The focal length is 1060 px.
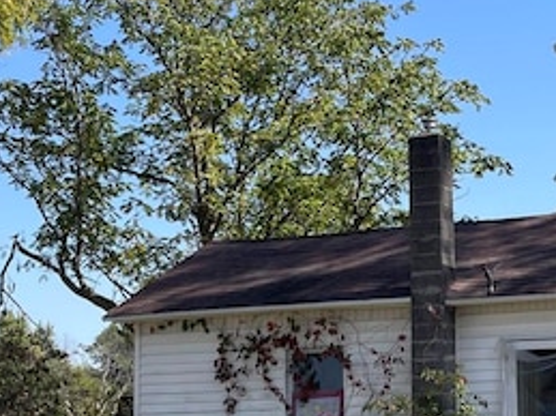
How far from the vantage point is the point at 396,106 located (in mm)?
26354

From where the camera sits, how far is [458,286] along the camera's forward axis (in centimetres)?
1245

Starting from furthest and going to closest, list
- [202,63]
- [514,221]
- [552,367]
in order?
[202,63]
[514,221]
[552,367]

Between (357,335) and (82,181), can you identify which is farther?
(82,181)

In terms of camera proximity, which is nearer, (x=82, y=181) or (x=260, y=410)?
(x=260, y=410)

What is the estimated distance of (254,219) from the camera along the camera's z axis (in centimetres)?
2604

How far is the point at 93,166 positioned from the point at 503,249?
13668 mm

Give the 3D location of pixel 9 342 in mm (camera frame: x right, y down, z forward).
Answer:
(-5151, 2627, 21386)

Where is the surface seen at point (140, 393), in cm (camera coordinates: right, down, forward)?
(-177, 243, 1408)

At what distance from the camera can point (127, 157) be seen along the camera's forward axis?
25381 millimetres

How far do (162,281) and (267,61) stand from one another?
11387 millimetres

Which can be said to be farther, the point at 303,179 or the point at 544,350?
the point at 303,179

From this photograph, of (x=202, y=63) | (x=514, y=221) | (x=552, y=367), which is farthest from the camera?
(x=202, y=63)

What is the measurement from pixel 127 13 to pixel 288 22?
147 inches

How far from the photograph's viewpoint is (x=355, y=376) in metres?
12.9

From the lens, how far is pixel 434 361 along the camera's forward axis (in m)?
11.9

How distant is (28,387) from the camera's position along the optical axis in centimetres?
2157

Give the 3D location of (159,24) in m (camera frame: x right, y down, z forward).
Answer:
(-2.70, -4.27, 25.79)

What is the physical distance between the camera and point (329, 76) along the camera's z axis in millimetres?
26374

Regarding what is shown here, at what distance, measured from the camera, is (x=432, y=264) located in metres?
12.3

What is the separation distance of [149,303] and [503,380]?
4.99 metres

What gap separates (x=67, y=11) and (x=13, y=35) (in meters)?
2.37

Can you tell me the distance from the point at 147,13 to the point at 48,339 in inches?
328
